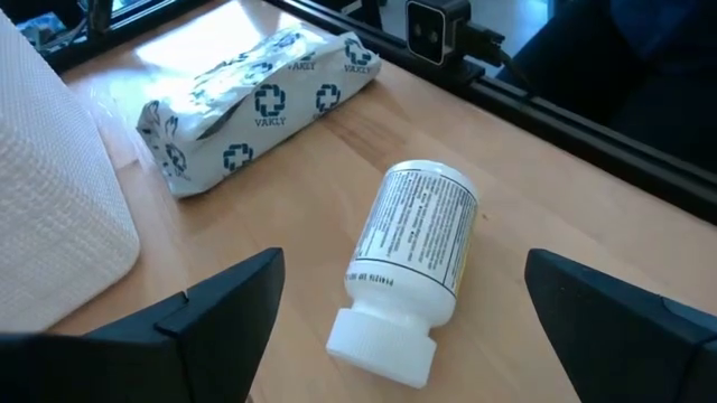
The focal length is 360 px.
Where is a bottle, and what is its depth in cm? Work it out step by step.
Location: (412, 266)
Edges: (356, 248), (458, 287)
Span in pixels = √((458 − 356)² + (287 − 248)²) = 109 px
Actual span ≈ 4.7 cm
Depth = focal length × actual span / span in pixels = 360 × 4.7 / 109 = 15.5 cm
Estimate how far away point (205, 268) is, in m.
0.23
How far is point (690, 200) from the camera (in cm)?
19.3
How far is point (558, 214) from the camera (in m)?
0.21
